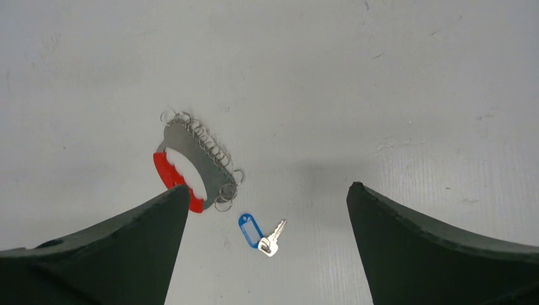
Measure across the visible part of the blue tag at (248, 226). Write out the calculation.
True size: about 4.4 cm
Edges: (242, 214), (257, 244)
Apparent size = sqrt((257 - 242)^2 + (244 - 214)^2) = 34 px
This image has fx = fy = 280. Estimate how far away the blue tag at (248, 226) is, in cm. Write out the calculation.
Distance from the camera = focal length * true size / apparent size = 280 * 4.4 / 34 = 36.2 cm
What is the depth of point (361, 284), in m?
0.327
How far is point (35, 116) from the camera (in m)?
0.503
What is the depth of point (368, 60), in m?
0.338
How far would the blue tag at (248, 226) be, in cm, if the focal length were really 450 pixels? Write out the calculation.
Distance from the camera = focal length * true size / apparent size = 450 * 4.4 / 34 = 58.2 cm
